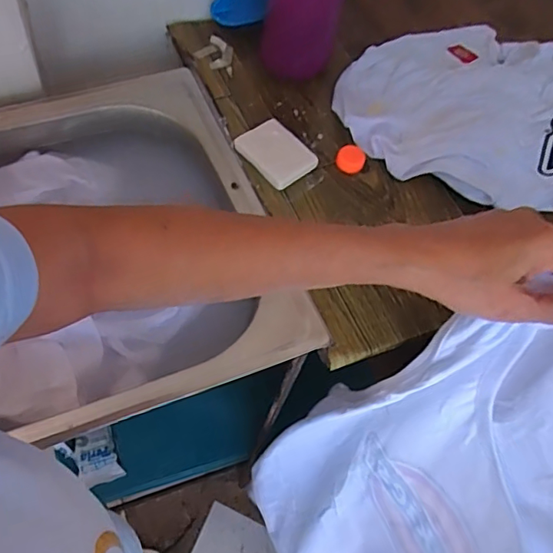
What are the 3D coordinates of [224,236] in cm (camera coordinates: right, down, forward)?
(-3.3, -2.5, 33.5)

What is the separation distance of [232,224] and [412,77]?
464 mm

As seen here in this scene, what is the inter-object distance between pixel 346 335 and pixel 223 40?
420mm

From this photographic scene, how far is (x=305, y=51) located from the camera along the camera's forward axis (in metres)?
0.668

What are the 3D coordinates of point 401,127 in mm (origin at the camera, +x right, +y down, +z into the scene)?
(140, -169, 648)

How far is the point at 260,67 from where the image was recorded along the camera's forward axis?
2.251 feet

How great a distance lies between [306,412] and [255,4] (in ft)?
1.732

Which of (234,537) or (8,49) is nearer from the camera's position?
(8,49)

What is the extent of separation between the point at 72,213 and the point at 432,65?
0.557 meters

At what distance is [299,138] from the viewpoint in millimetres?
630

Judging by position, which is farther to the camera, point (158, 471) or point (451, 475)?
point (158, 471)

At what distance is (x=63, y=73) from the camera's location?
0.680m

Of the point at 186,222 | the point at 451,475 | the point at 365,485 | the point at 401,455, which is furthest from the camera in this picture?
the point at 365,485

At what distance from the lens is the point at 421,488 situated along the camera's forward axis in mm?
547

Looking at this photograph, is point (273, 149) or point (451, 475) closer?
point (451, 475)

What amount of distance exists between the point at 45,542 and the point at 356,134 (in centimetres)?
54.9

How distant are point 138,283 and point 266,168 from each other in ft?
0.998

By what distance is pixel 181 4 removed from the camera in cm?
72.4

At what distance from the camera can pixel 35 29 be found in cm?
68.4

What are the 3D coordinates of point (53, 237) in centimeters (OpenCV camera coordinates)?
(-13.2, -2.3, 30.4)

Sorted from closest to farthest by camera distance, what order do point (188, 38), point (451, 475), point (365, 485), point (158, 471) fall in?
point (451, 475)
point (365, 485)
point (188, 38)
point (158, 471)

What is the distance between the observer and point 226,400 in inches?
36.50

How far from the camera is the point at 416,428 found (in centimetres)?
53.6
